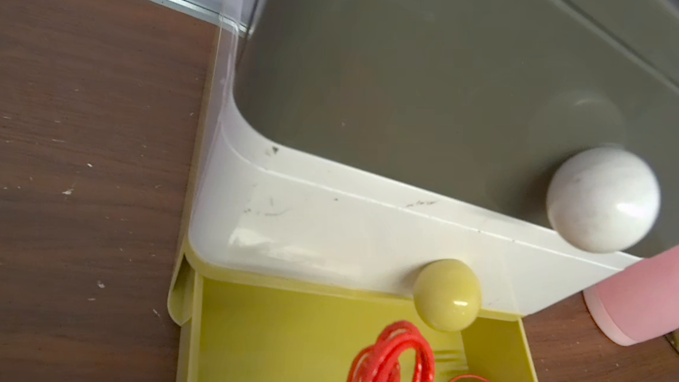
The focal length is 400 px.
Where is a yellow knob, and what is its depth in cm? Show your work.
Pixel: (446, 287)
Endpoints: (413, 295), (481, 295)
Span in the image = 481 - 413 = 68 px
Real span: about 2.7 cm
Distance from the camera = focal length * real span / span in the image = 400 * 2.7 / 68 = 15.9 cm
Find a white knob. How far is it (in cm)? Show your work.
Pixel: (604, 191)
Endpoints: (603, 147), (603, 252)
Span in the image = 252 - 147 = 105 px
Real span: about 2.8 cm
Distance from the camera = focal length * real span / span in the image = 400 * 2.8 / 105 = 10.7 cm
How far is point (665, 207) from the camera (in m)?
0.148
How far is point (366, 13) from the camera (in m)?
0.078
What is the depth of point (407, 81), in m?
0.091
